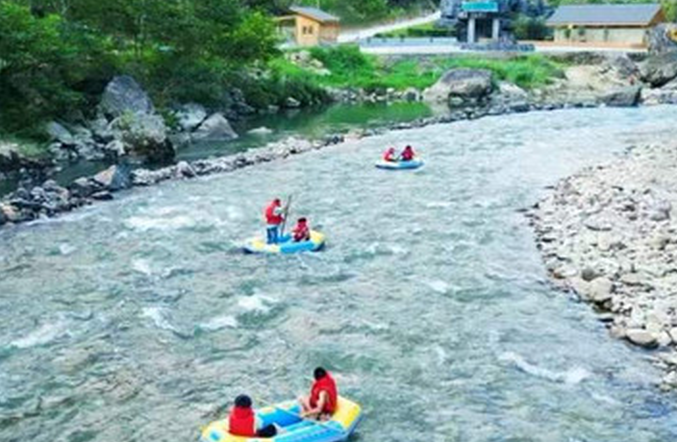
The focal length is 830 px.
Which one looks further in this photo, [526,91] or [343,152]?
[526,91]

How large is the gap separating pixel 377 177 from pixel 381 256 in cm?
932

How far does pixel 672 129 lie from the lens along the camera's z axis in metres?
37.8

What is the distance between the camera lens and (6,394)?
439 inches

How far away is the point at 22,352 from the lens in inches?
493

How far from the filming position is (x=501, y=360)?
12.5m

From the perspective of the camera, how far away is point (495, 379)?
11902 mm

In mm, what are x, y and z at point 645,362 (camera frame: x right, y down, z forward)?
(4470, 2066, 12516)

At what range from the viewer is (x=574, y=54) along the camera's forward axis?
66488 mm

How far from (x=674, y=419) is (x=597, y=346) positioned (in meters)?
2.32

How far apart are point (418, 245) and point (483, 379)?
7.08 meters

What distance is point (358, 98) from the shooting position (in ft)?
176

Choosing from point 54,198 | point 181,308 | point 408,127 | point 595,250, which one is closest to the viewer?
point 181,308

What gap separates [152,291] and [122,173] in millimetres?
10473

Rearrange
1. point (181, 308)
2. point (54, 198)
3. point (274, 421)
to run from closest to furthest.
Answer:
point (274, 421) → point (181, 308) → point (54, 198)

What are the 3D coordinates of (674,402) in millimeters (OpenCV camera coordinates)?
(4398, 2389, 11284)

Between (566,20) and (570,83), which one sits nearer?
(570,83)

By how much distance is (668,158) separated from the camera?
2783 cm

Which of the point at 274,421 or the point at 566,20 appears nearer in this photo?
the point at 274,421

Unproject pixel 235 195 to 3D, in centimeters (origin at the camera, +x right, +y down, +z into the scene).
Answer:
(-301, -76, 2411)

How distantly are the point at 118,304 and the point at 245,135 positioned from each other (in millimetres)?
22516

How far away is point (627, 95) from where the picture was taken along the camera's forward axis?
50176 millimetres

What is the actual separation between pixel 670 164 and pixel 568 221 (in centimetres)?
807
